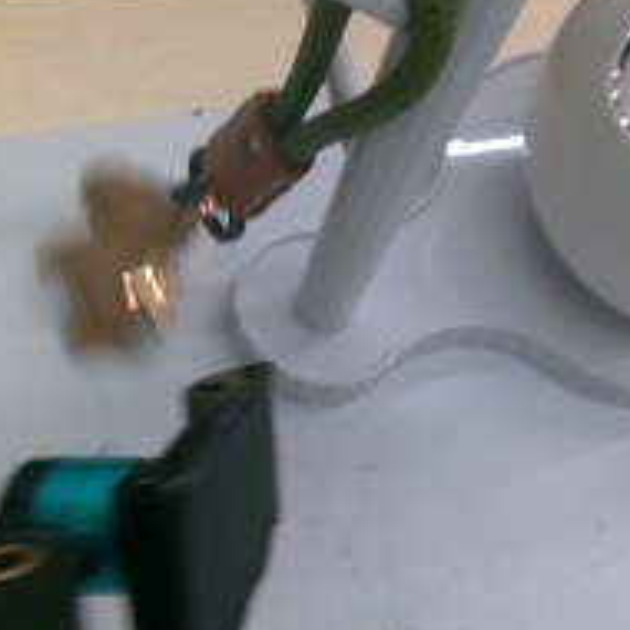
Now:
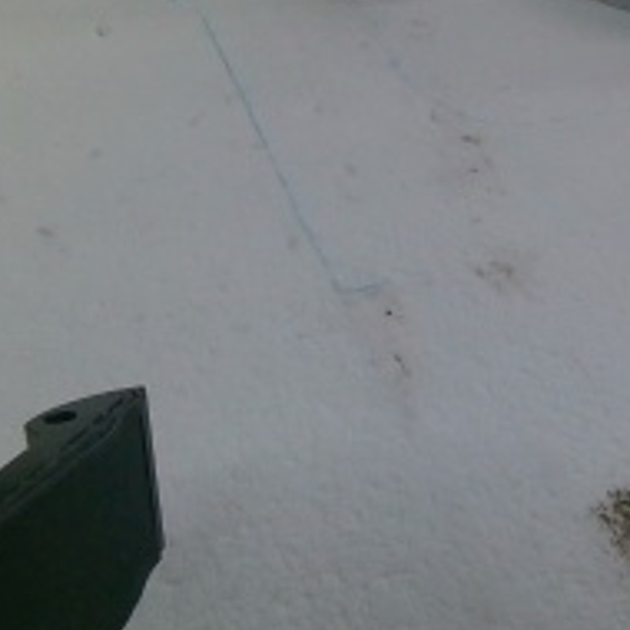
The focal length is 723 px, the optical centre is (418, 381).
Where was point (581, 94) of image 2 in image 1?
[530, 564]
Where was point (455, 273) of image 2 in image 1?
out of view
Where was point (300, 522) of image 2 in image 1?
out of view
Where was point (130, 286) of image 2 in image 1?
out of view
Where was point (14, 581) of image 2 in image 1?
on the gripper
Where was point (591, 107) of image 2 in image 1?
[538, 588]
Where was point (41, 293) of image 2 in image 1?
out of view
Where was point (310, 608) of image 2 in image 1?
out of view
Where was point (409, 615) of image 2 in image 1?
out of view
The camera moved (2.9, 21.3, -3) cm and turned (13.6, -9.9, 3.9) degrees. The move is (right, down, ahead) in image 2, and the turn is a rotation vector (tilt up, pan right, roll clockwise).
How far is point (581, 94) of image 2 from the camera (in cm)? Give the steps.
Match in image 1: (530, 564)
Lens distortion: small
With the camera's turn undone = (530, 564) rotated by (-13.6, 9.9, -3.9) degrees = (702, 763)
Shift in y = 763 − 94 = 669 px
Pixels from centre = 763 − 381 = 382 px
Depth = (focal length × move down − pixels from centre × move ahead) ÷ shift = (723 × 21.3 − 382 × (-3)) ÷ 669 = (15399.9 − (-1146)) ÷ 669 = 16545.9 ÷ 669 = 24.7 cm
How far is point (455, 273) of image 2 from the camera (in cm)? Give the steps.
Match in image 1: out of view, so can't triangulate
Depth by eye ≈ 18.7 cm
